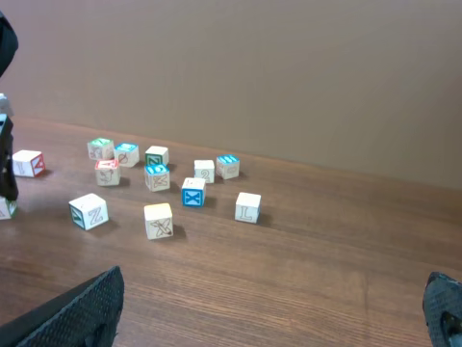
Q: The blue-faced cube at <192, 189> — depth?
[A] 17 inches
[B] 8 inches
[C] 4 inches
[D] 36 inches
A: [A]
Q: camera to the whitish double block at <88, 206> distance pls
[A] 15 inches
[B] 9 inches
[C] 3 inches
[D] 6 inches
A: [A]
